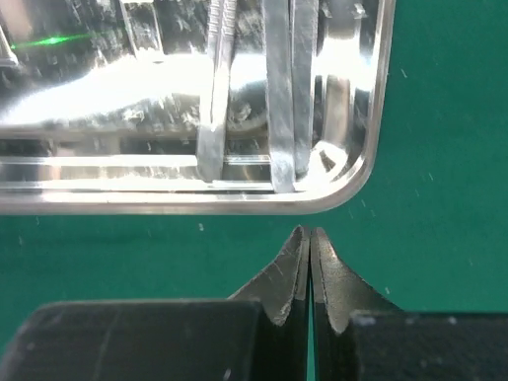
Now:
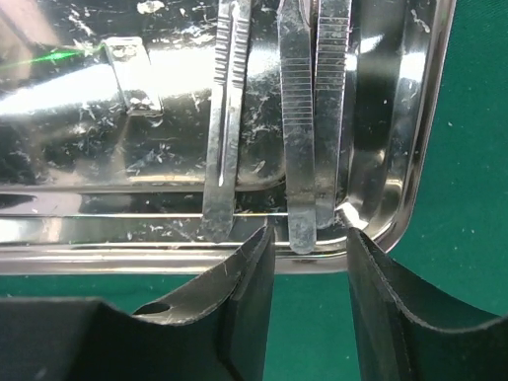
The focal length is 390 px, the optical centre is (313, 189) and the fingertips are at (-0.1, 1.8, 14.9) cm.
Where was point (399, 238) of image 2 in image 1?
[366, 180]
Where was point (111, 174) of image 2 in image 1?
[119, 120]
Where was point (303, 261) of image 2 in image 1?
[284, 203]
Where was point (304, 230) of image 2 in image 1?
[284, 173]
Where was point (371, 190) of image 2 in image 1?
[340, 137]
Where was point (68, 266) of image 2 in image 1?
[76, 207]
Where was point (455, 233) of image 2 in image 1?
[416, 179]
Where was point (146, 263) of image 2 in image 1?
[146, 205]
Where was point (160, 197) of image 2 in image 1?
[160, 142]
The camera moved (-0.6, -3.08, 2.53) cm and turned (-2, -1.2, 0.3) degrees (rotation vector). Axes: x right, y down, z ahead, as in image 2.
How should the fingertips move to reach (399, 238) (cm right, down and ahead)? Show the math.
In image 1: (366, 180)
Lens distortion: small
With the camera's turn undone = (366, 180) rotated by (2, 1.2, -0.3) degrees = (374, 166)
Parallax in y = 166 − 238 = -72 px
Pixels from centre = 166 − 189 = -23 px
Depth = (focal length × move down − pixels from centre × move ahead) ÷ parallax = (390 × (-3.08) − (-23) × 2.53) ÷ (-72) = (-1201.2 − (-58.19)) ÷ (-72) = -1143.01 ÷ (-72) = 15.9 cm
Right of the camera = (x − centre x) × depth ÷ focal length = (399 − 313) × 15.9 ÷ 390 = 3.5 cm
Down from the camera = (y − centre y) × depth ÷ focal length = (238 − 189) × 15.9 ÷ 390 = 2.0 cm
From the fingertips = (right, down, depth) − fingertips = (3.5, 2.0, 15.9) − (-0.1, 1.8, 14.9) = (3.6, 0.2, 1.0) cm
If I closed now, would that point be between the fingertips? maybe
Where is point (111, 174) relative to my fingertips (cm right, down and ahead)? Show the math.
In image 1: (119, 120)
Lens distortion: small
With the camera's turn undone = (119, 120) rotated by (2, 1.2, -0.3) degrees = (127, 108)
Parallax in y = 108 − 174 = -66 px
Pixels from centre = 108 − 189 = -81 px
Depth = (focal length × move down − pixels from centre × move ahead) ÷ parallax = (390 × (-3.08) − (-81) × 2.53) ÷ (-66) = (-1201.2 − (-204.93)) ÷ (-66) = -996.27 ÷ (-66) = 15.1 cm
Right of the camera = (x − centre x) × depth ÷ focal length = (111 − 313) × 15.1 ÷ 390 = -7.8 cm
Down from the camera = (y − centre y) × depth ÷ focal length = (174 − 189) × 15.1 ÷ 390 = -0.6 cm
From the fingertips = (right, down, depth) − fingertips = (-7.8, -0.6, 15.1) − (-0.1, 1.8, 14.9) = (-7.7, -2.4, 0.2) cm
If I closed now, would that point be between the fingertips? no
